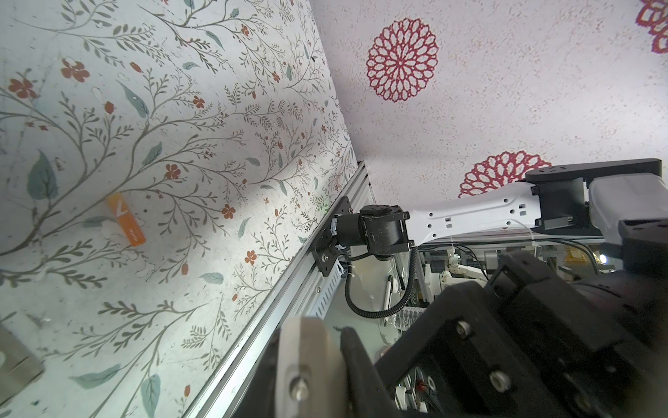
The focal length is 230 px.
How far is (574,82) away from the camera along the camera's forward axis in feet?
1.58

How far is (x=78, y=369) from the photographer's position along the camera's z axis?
163 mm

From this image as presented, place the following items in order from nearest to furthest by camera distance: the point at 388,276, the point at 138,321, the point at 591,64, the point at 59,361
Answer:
the point at 59,361
the point at 138,321
the point at 591,64
the point at 388,276

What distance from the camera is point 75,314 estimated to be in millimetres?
165

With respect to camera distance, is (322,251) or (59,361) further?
(322,251)

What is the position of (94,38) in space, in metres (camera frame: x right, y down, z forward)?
(-0.184, -0.133, 0.197)

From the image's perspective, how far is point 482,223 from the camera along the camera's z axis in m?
0.37

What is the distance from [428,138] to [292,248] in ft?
1.64

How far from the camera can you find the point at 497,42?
0.50 m

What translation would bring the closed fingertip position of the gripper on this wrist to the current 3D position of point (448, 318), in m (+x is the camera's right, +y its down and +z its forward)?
(0.068, 0.001, 0.022)

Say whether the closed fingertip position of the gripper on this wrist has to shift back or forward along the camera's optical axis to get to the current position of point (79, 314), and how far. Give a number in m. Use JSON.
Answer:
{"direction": "forward", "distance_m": 0.073}

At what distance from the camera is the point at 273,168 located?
0.37 meters

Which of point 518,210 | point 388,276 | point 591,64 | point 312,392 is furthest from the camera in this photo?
point 388,276

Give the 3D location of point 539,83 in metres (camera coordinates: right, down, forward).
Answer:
(0.487, -0.249, 0.504)

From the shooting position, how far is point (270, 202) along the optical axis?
0.35 metres

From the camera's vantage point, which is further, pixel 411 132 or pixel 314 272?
pixel 411 132

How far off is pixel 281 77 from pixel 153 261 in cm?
34.9

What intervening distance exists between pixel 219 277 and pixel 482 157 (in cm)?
67.7

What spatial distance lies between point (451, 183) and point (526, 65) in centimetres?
28.3

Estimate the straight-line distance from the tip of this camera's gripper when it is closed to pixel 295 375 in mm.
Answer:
33

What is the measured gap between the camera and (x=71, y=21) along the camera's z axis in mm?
185

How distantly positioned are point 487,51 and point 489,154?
22.2 cm

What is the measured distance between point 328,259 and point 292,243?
100 millimetres

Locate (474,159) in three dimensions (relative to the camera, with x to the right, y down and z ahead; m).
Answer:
(0.426, -0.119, 0.619)

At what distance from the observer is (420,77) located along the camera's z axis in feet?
1.93

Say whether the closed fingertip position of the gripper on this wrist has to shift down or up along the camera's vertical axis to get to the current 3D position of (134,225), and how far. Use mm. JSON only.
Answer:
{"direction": "up", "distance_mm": 36}

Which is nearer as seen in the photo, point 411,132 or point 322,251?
point 322,251
